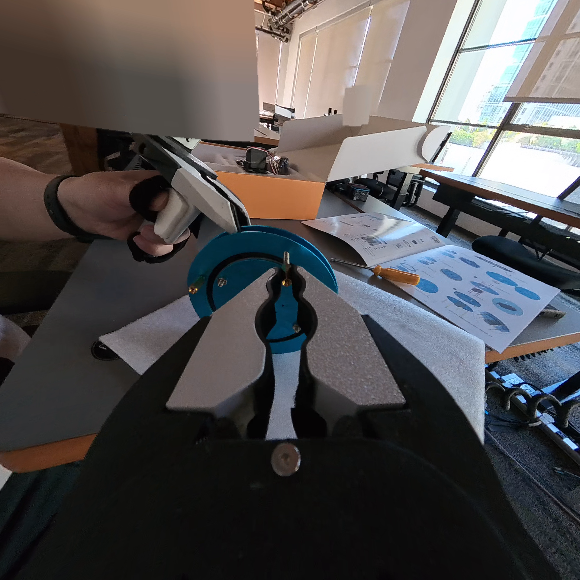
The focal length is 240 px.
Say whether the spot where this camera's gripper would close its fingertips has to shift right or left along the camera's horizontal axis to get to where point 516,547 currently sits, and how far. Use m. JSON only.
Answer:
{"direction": "right", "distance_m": 0.041}

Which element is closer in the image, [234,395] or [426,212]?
[234,395]

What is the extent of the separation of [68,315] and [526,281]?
0.69 metres

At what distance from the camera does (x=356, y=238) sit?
480mm

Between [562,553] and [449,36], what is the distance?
4994 mm

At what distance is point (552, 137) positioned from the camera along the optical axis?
2.59 m

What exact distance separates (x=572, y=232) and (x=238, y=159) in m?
1.51

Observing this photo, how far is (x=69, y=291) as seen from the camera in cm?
25.5

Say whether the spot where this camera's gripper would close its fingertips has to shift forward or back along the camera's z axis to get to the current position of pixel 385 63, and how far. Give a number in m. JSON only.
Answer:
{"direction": "forward", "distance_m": 4.024}

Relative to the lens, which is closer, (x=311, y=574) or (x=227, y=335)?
(x=311, y=574)

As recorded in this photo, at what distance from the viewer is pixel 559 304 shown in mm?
434

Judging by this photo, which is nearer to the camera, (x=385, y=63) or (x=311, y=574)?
(x=311, y=574)

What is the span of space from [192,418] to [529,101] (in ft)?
13.72

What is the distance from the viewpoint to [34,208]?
0.24 meters

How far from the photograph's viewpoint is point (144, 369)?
0.20m

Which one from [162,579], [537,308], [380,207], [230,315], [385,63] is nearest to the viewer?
[162,579]

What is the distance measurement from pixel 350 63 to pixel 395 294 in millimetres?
6647

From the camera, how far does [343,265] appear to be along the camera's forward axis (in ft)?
1.38

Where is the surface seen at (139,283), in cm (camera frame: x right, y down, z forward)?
(-17.6, -0.7, 28.4)

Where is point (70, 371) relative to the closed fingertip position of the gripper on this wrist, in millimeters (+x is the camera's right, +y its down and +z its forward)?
(-168, 76, 35)

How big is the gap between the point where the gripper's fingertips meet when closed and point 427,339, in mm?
224

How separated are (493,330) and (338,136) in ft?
2.44

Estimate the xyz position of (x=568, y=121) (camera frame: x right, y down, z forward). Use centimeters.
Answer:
(280.5, -169.6, 245.5)

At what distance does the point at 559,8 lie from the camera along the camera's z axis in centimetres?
241.6

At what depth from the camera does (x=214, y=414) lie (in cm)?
6.3

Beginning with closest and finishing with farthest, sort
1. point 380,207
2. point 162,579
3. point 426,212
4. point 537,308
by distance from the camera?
point 162,579 < point 537,308 < point 380,207 < point 426,212

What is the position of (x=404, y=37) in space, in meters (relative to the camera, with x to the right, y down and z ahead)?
(1.737, -3.819, 3.687)
